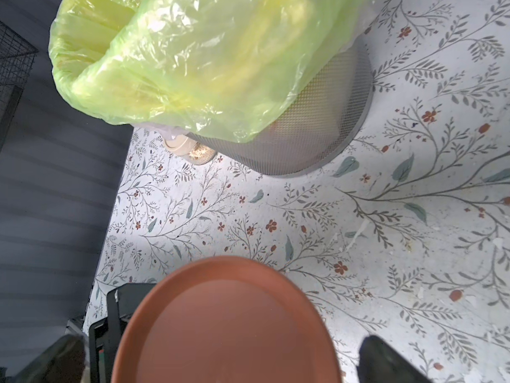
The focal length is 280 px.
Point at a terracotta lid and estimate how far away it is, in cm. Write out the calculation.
Position in the image: (225, 369)
Opposite edges: (118, 351), (334, 351)
Size in pixels = 334 − 118 = 216 px
Real size ≈ 7.9 cm
Depth = focal length × real size ÷ size in pixels = 280 × 7.9 ÷ 216 = 10.2 cm
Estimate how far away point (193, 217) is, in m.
0.507
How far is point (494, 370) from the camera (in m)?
0.229
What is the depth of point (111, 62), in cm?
17.4
